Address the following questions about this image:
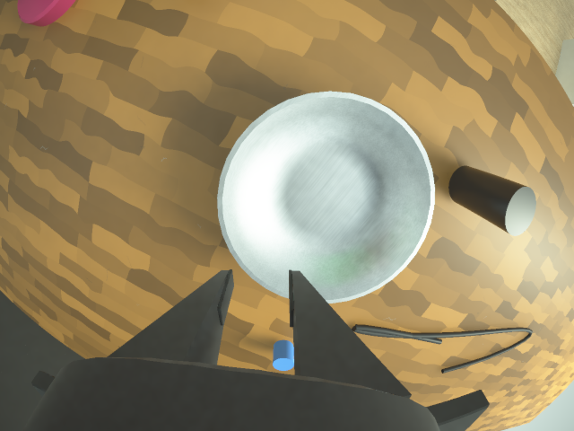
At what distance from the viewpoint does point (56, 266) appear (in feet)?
0.65

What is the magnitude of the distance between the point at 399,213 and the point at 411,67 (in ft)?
0.33

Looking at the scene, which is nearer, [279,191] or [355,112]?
[355,112]

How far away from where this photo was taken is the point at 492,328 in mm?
231

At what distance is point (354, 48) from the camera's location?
0.471 feet

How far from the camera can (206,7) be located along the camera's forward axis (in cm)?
13.2

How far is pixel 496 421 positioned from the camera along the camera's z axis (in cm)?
36.9

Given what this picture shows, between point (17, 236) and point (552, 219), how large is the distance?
1.950 ft

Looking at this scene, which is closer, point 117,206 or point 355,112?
point 355,112

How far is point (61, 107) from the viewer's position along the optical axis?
14.9cm

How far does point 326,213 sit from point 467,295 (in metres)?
0.17

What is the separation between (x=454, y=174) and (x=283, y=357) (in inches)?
7.84

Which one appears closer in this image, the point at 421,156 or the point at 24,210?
the point at 421,156

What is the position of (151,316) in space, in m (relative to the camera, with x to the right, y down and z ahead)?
(-0.128, 0.095, 0.214)

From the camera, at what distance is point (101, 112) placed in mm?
153

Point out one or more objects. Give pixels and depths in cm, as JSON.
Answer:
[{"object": "bowl", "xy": [326, 195], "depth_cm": 17.3}, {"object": "cap", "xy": [283, 356], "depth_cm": 20.2}, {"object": "cylinder", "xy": [493, 198], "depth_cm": 12.4}]

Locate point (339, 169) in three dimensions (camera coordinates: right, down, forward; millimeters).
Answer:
(34, -30, 167)

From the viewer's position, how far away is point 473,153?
0.17 m
